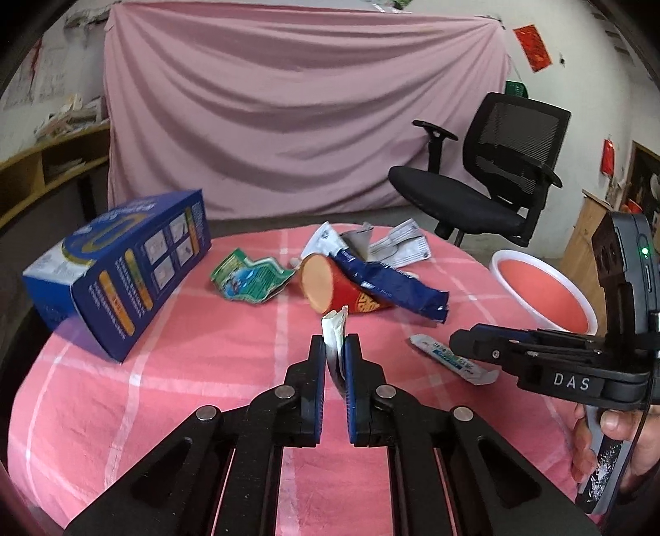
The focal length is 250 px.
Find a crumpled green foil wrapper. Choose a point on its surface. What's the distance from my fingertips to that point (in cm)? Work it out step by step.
Where the fingertips would meet: at (330, 344), depth ≈ 13.1 cm
Crumpled green foil wrapper: at (248, 280), depth ≈ 23.1 cm
Forward = object depth - fingertip depth = 23.1 - 13.1 = 10.0 cm
Right of the fingertips ≈ -7.9 cm
Down from the fingertips ≈ -3.2 cm
Straight-line distance = √(forward² + right² + down²) = √(10.0² + (-7.9)² + (-3.2)²) = 13.1 cm
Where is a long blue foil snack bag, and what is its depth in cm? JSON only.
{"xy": [392, 285], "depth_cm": 21.8}
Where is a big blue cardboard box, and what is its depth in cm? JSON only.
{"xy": [120, 268], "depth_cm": 13.5}
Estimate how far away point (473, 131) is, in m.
0.838
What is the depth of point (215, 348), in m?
0.167
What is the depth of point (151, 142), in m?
0.697
